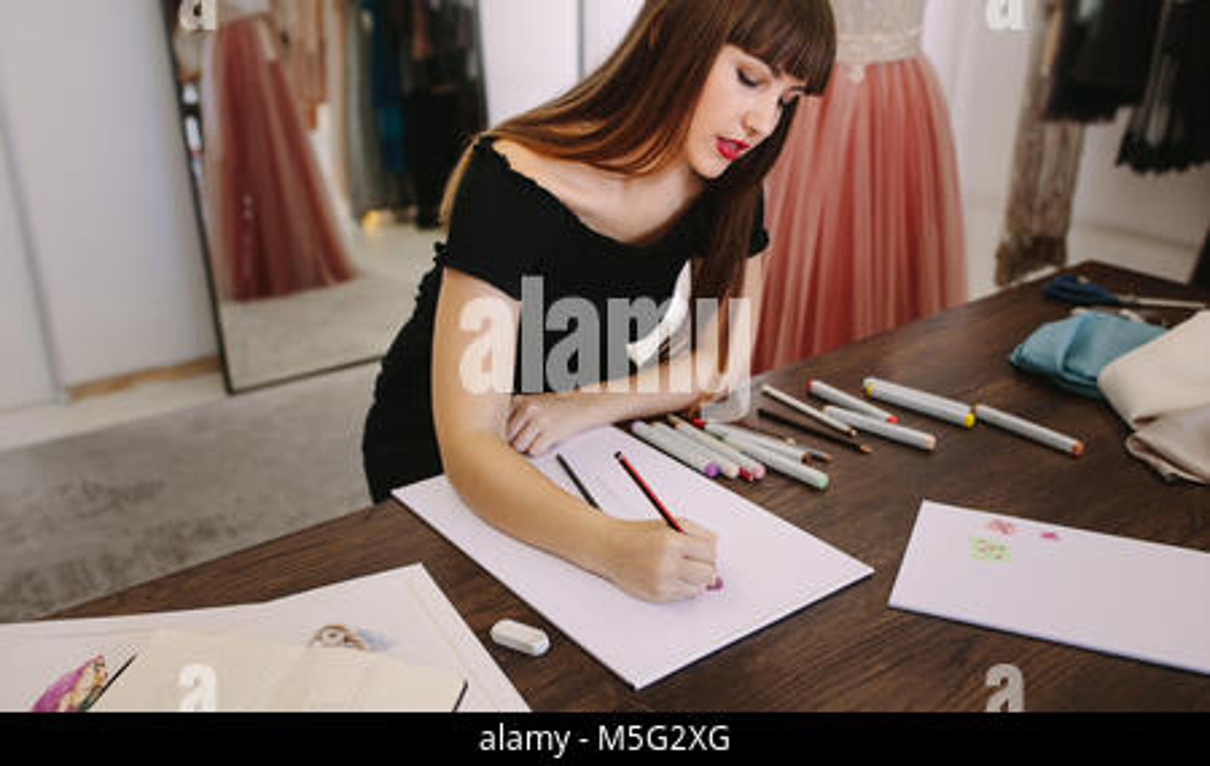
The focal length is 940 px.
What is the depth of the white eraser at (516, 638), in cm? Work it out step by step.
Edges: (490, 627), (550, 647)
Real span ≈ 4.5 cm
Apparent span = √((550 − 490)² + (647 − 627)²) = 63 px
Distance from the camera = focal length × real span ÷ apparent span = 940 × 4.5 ÷ 63 = 67.1 cm
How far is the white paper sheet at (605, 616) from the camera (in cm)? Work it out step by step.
Edges: (396, 491), (871, 571)
Real span ≈ 39.7 cm
Apparent span = √((871 − 396)² + (571 − 491)²) = 482 px
Distance from the camera = focal length × real span ÷ apparent span = 940 × 39.7 ÷ 482 = 77.4 cm
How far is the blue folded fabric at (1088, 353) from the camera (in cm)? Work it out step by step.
Edges: (1009, 360), (1166, 330)
Real span ≈ 19.5 cm
Apparent span = √((1166 − 1009)² + (360 − 330)²) = 160 px
Distance from the camera = focal length × real span ÷ apparent span = 940 × 19.5 ÷ 160 = 114.6 cm
